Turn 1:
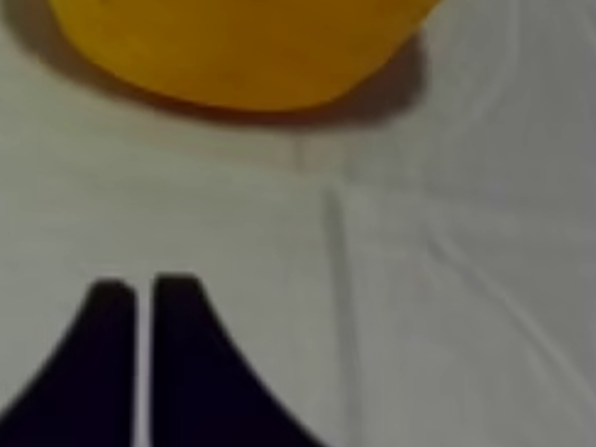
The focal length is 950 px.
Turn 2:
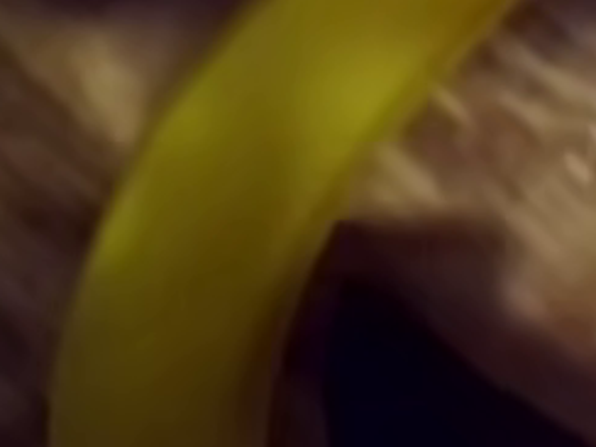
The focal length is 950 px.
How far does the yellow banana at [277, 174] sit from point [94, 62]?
0.05 m
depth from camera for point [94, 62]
0.16 m
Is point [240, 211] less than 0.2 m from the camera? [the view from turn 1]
no
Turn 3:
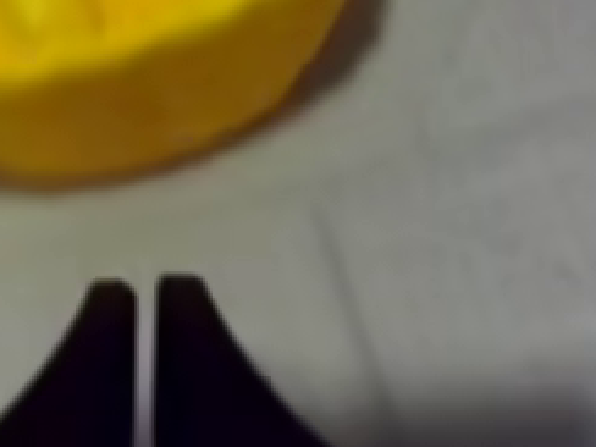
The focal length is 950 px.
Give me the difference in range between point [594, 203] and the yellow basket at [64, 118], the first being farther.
0.08 m
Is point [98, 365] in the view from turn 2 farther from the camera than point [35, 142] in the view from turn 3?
no
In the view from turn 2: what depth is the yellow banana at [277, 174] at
0.12 m
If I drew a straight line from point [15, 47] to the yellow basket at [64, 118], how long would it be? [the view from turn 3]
0.09 m
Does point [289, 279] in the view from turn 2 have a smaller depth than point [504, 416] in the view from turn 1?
yes
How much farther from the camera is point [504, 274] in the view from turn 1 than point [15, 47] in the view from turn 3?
0.05 m
